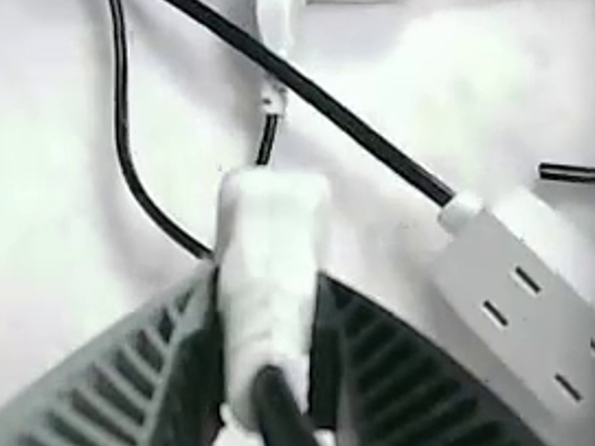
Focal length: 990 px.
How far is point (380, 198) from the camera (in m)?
0.230
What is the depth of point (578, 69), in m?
0.233
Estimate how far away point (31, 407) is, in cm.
9.8
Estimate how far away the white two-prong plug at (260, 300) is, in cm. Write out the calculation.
Real size ≈ 1.2 cm
Edge pixels: (219, 297), (315, 306)
Size in pixels = √((315 − 219)² + (306 − 297)²) = 96 px
Distance = focal length × real size / size in pixels = 990 × 1.2 / 96 = 12.4 cm
